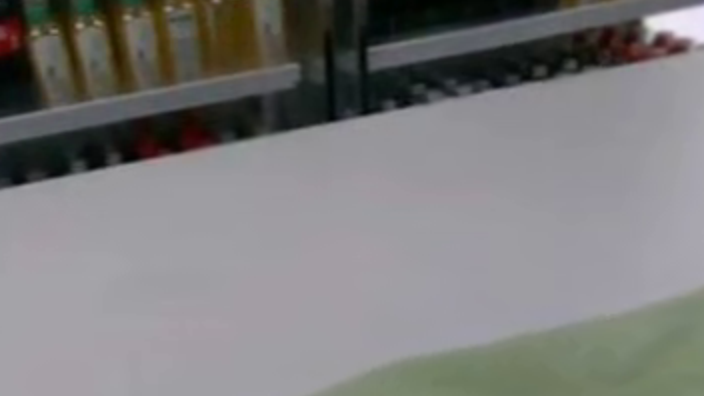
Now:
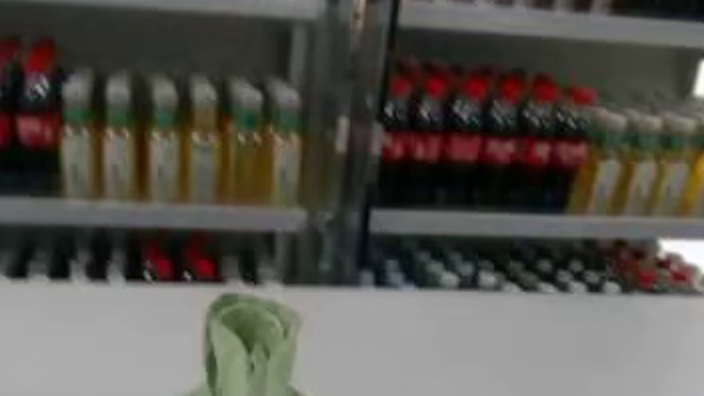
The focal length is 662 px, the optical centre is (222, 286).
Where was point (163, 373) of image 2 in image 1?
[247, 227]
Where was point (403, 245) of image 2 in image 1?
[398, 81]
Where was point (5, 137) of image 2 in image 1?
out of view
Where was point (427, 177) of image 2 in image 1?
out of view
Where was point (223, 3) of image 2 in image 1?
out of view
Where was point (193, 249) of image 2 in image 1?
[187, 132]
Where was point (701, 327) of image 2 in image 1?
out of view
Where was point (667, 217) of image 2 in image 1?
out of view
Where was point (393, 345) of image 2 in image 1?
[460, 152]
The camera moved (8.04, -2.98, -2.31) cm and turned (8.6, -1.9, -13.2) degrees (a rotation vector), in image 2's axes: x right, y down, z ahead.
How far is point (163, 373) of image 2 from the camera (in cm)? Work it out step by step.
Same point in image 1: (247, 227)
Lens distortion: small
Corrected for the turn = (247, 227) rotated by (-8.6, 1.9, 13.2) degrees = (270, 335)
Shift in x = 270 - 163 = 107 px
Pixels from centre = 270 - 222 = 48 px
Depth = (focal length × move right - pixels from centre × move ahead) / shift = (662 × 8.04 - 48 × (-2.31)) / 107 = (5322.48 - (-110.88)) / 107 = 5433.36 / 107 = 50.8 cm
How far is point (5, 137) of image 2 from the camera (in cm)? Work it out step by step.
Same point in image 1: out of view, so can't triangulate
Depth by eye ≈ 109.9 cm
